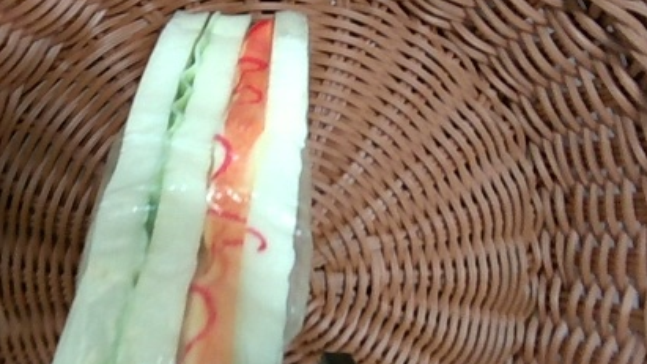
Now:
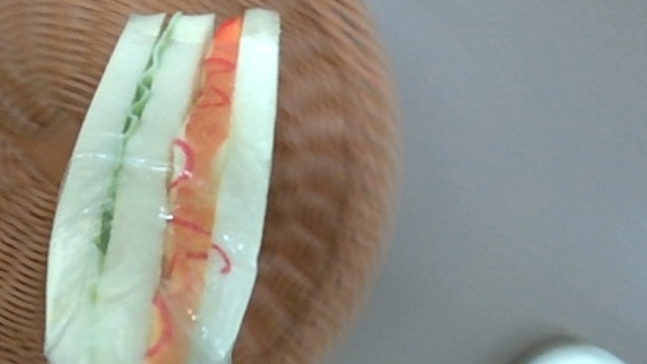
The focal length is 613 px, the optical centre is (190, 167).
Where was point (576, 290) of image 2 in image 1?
out of view
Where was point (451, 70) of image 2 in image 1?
out of view
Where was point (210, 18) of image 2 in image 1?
moved
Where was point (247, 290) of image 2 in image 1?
moved
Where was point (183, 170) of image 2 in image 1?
moved
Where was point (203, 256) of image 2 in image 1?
moved
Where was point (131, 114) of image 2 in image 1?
moved
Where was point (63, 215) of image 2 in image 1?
moved
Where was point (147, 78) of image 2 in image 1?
moved
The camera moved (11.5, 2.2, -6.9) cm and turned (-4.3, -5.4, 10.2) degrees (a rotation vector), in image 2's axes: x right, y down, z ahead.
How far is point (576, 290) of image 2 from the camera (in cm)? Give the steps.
Match in image 1: out of view, so can't triangulate
Estimated depth ≈ 32.4 cm
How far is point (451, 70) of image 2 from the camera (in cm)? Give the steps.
Match in image 1: out of view, so can't triangulate
Estimated depth ≈ 30.0 cm
